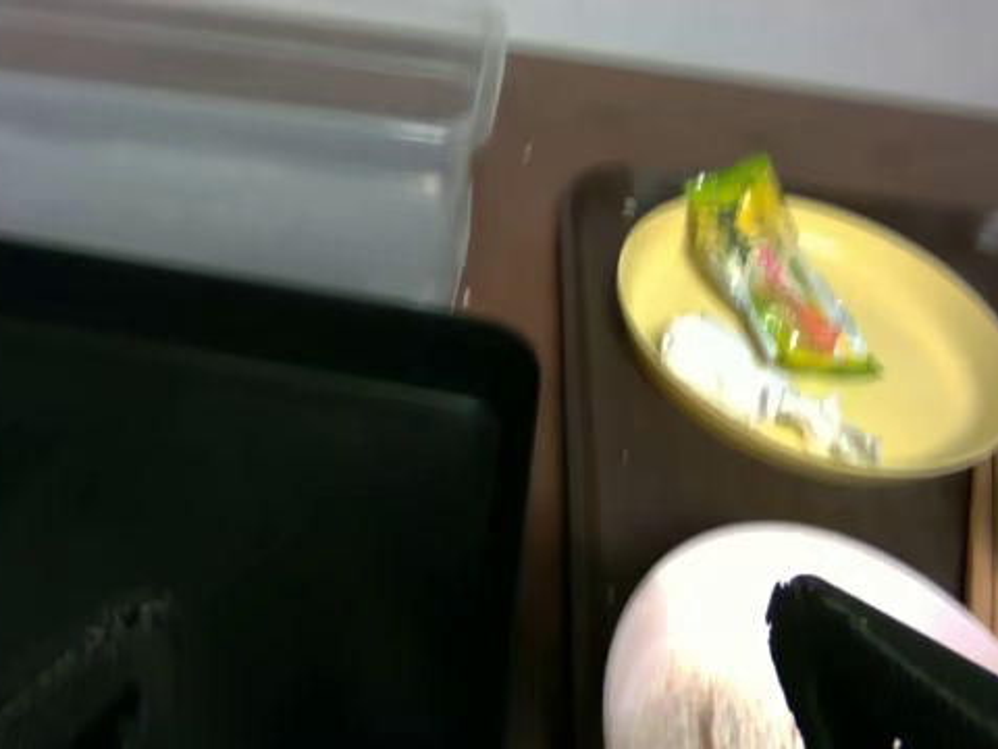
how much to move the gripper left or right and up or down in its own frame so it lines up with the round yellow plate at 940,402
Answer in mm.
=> Right by 213 millimetres and down by 73 millimetres.
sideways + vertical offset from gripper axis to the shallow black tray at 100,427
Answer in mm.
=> Left by 143 millimetres and down by 59 millimetres.
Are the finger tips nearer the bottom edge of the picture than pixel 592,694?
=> No.
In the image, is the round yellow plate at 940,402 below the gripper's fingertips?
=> No.
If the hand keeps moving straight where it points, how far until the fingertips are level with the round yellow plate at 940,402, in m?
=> About 0.198 metres.
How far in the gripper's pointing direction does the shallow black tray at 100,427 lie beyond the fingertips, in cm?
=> About 15.3 centimetres.
